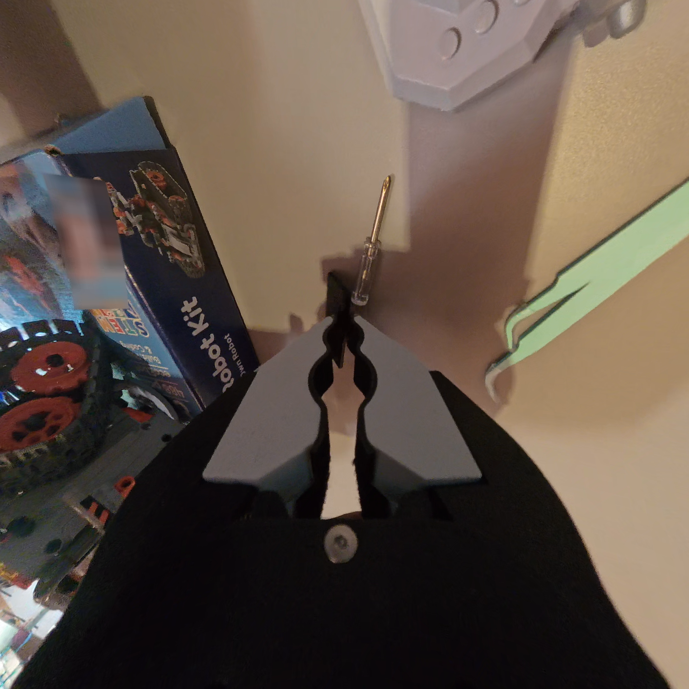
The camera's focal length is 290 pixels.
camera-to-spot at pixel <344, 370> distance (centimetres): 20.0
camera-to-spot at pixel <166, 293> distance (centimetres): 15.7
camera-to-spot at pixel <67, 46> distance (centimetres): 14.7
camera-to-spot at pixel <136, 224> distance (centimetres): 14.0
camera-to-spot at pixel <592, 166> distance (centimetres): 9.6
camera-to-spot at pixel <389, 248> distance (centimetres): 13.9
